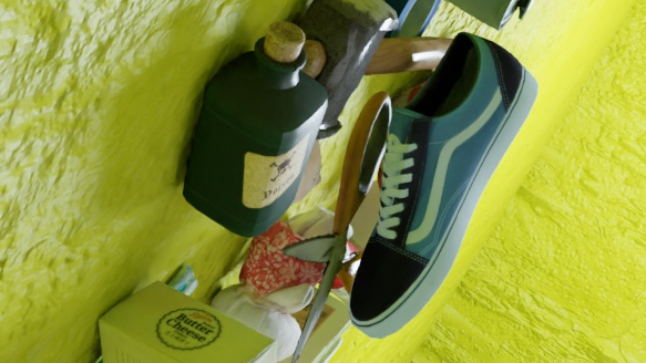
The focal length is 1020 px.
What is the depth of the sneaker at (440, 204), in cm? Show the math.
Edges: (495, 42), (353, 324)
Physical size parallel to the image plane ≈ 23.9 cm
Size in pixels = √((495 − 353)² + (324 − 42)²) = 316 px
Depth = focal length × physical size / size in pixels = 1020 × 23.9 / 316 = 77.1 cm
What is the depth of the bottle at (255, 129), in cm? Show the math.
Edges: (291, 22), (221, 225)
Physical size parallel to the image plane ≈ 12.6 cm
Size in pixels = √((291 − 221)² + (225 − 22)²) = 215 px
Depth = focal length × physical size / size in pixels = 1020 × 12.6 / 215 = 59.8 cm
